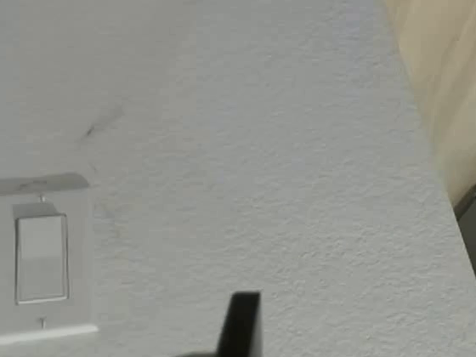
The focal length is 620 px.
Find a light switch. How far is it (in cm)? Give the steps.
Position in the image: (42, 230)
Endpoints: (16, 259), (66, 259)
Size in pixels = 66 − 16 = 50 px
True size ≈ 3.3 cm
Distance = focal length × true size ÷ size in pixels = 620 × 3.3 ÷ 50 = 40.9 cm
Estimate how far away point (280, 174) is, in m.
0.490
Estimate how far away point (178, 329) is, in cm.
42.5
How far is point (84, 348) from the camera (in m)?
0.410
